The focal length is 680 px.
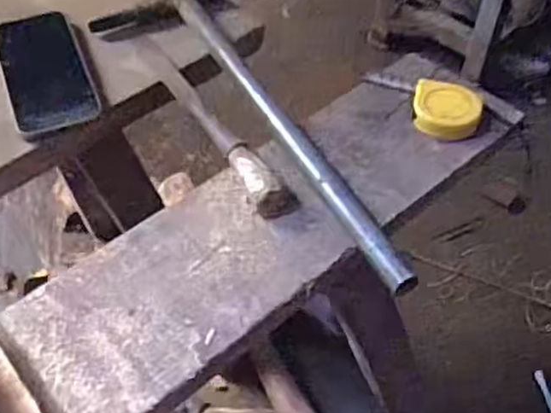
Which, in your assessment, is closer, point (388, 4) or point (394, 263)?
point (394, 263)

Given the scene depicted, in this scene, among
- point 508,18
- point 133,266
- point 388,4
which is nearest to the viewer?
point 133,266

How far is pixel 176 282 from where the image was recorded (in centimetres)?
49.5

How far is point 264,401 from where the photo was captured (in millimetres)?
933

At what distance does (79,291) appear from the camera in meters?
0.493

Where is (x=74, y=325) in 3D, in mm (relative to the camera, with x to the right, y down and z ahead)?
(-141, 84, 473)

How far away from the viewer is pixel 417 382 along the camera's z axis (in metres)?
0.896

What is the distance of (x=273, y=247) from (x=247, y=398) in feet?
1.597

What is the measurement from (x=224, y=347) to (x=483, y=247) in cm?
77.0

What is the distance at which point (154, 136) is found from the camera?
4.024 feet

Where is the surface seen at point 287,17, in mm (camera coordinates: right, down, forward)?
(26, -416, 1485)

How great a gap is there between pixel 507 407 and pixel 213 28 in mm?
620

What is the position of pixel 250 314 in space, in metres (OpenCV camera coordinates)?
(-0.017, 0.076, 0.472)

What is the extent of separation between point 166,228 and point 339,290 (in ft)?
1.516

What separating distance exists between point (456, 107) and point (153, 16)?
32.5 centimetres

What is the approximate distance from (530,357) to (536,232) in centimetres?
27.3

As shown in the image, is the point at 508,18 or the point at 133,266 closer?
the point at 133,266

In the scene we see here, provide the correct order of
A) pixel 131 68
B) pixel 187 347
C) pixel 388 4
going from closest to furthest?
pixel 187 347
pixel 131 68
pixel 388 4

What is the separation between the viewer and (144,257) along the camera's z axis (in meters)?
0.511

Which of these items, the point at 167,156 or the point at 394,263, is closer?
the point at 394,263

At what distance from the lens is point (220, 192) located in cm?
55.2

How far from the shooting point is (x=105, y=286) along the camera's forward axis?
0.495m

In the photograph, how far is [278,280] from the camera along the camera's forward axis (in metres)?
0.492
